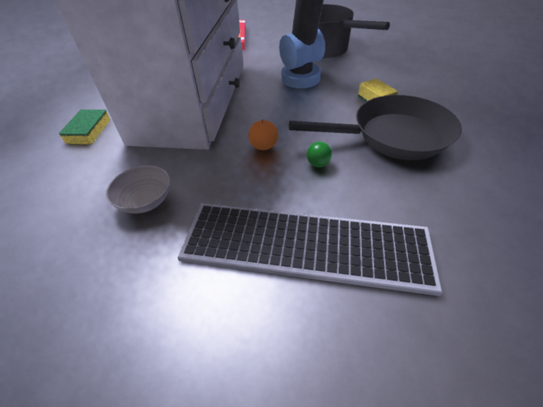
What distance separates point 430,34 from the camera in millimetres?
1206

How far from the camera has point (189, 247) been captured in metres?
0.54

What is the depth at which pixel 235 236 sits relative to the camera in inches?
21.80

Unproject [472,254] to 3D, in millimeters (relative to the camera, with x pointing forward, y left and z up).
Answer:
(533, -349, -88)

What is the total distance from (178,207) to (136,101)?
263 mm

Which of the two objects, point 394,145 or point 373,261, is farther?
point 394,145

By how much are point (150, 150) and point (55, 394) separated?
1.718 feet

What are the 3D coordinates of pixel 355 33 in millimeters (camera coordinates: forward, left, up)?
(1237, -338, 685)

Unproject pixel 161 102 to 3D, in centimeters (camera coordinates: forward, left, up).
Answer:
(67.2, 24.1, 22.2)

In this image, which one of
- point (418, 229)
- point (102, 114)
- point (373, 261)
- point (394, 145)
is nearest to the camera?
point (373, 261)

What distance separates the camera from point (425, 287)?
479 mm

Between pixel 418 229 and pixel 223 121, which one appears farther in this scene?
pixel 223 121

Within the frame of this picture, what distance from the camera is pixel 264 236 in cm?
55.5

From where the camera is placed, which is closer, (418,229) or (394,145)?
(418,229)

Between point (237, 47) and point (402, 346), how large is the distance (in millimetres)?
889

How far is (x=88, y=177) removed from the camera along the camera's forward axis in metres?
0.70

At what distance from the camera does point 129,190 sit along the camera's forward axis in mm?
651

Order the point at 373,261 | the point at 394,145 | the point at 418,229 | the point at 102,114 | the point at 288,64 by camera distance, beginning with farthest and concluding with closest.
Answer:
the point at 288,64, the point at 102,114, the point at 394,145, the point at 418,229, the point at 373,261

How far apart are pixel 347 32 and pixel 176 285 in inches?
39.39

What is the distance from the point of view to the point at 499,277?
50.2cm

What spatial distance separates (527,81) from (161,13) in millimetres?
1045

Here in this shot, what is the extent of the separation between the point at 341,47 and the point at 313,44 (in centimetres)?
26.0

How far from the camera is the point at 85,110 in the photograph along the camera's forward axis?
835mm
